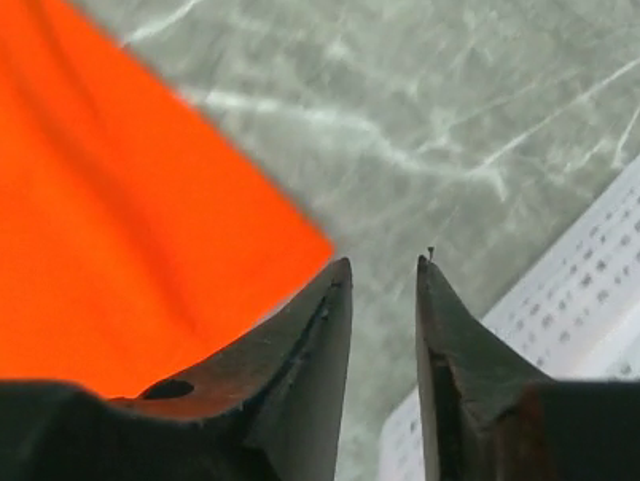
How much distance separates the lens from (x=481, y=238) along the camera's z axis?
0.29 metres

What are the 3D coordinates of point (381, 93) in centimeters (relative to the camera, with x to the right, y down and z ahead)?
(2.5, -6.1, 25.4)

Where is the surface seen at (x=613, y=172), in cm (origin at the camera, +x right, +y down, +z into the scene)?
(14.4, -3.3, 28.9)

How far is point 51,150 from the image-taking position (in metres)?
0.24

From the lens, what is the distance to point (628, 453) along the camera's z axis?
31 mm

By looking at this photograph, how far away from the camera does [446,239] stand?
11.25 inches

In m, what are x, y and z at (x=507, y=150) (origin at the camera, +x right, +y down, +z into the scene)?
(0.085, -0.041, 0.274)

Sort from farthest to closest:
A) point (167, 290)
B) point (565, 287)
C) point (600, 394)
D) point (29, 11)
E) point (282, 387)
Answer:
1. point (167, 290)
2. point (565, 287)
3. point (29, 11)
4. point (282, 387)
5. point (600, 394)

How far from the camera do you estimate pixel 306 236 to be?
0.27m

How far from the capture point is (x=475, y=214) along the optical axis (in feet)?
0.93

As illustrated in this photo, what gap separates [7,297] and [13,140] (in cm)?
6.2

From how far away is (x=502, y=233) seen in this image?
29.0 cm

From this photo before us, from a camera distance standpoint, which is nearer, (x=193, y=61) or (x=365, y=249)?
(x=193, y=61)

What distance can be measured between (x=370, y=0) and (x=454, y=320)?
173mm

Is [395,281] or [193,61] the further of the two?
[395,281]

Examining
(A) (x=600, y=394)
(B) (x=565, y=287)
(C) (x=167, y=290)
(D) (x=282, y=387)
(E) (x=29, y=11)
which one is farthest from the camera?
(C) (x=167, y=290)

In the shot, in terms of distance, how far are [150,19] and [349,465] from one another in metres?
0.23

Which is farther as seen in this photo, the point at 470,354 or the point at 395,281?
the point at 395,281

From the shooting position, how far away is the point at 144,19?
0.23 meters

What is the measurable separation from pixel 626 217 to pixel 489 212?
6.2cm

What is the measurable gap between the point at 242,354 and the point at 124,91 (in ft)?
0.56

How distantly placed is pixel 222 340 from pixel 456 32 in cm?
16.5

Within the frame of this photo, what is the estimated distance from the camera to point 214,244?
0.872ft
